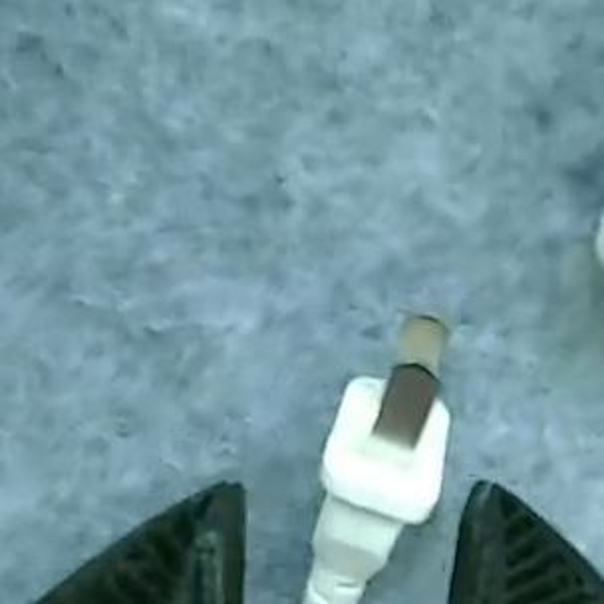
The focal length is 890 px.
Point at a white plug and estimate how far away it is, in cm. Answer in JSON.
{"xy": [380, 483], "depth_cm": 10.9}
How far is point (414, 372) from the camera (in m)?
0.109
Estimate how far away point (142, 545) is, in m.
0.114
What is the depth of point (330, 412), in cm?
12.8
